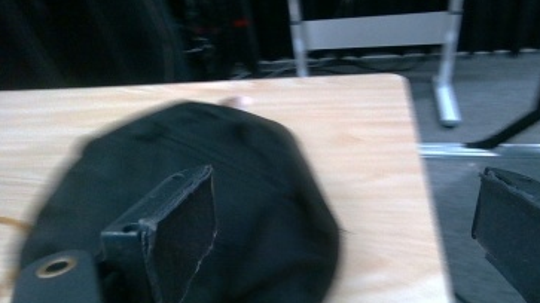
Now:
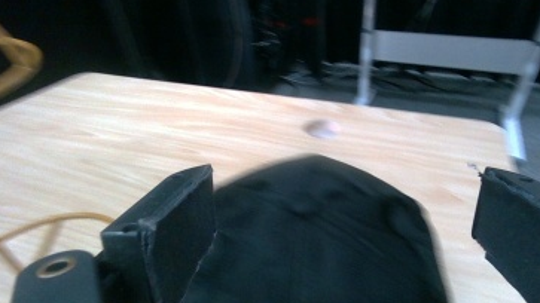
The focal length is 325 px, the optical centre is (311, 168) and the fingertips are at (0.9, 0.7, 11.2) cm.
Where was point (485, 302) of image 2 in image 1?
[377, 216]
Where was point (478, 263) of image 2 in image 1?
[372, 188]
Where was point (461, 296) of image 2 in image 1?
[354, 216]
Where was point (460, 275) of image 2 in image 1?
[355, 200]
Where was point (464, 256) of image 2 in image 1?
[360, 184]
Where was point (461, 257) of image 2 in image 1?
[357, 186]
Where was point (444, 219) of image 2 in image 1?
[344, 157]
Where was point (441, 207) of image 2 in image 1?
[343, 148]
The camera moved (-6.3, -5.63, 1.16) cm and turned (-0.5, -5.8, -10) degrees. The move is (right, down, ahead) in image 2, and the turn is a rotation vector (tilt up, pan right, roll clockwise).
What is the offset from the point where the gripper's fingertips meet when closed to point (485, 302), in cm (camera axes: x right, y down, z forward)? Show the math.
Match in image 1: (377, 216)
Lens distortion: small
Corrected for the turn = (377, 216) rotated by (0.5, 5.8, 10) degrees = (402, 228)
Shift in x = 402 - 485 = -83 px
Pixels from centre = 402 - 311 = 91 px
Depth = (focal length · move right - pixels from centre · move ahead) / shift = (325 · (-6.3) - 91 · 1.16) / (-83) = (-2047.5 - 105.56) / (-83) = -2153.06 / (-83) = 25.9 cm
Right of the camera ≈ 14.0 cm
Down from the camera ≈ 10.8 cm
From the fingertips = (right, down, depth) - fingertips = (14.0, 10.8, 25.9) - (0.9, 0.7, 11.2) = (13.1, 10.1, 14.7) cm
If I closed now, would that point be between the fingertips? no
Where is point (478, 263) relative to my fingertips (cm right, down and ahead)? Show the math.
Match in image 1: (372, 188)
Lens distortion: small
Corrected for the turn = (372, 188) rotated by (0.5, 5.8, 10) degrees = (402, 199)
Shift in x = 402 - 478 = -76 px
Pixels from centre = 402 - 311 = 91 px
Depth = (focal length · move right - pixels from centre · move ahead) / shift = (325 · (-6.3) - 91 · 1.16) / (-76) = (-2047.5 - 105.56) / (-76) = -2153.06 / (-76) = 28.3 cm
Right of the camera = (x - centre x) · depth / focal length = (478 - 311) · 28.3 / 325 = 14.5 cm
Down from the camera = (y - centre y) · depth / focal length = (263 - 168) · 28.3 / 325 = 8.3 cm
From the fingertips = (right, down, depth) - fingertips = (14.5, 8.3, 28.3) - (0.9, 0.7, 11.2) = (13.6, 7.6, 17.1) cm
If I closed now, would that point be between the fingertips? no
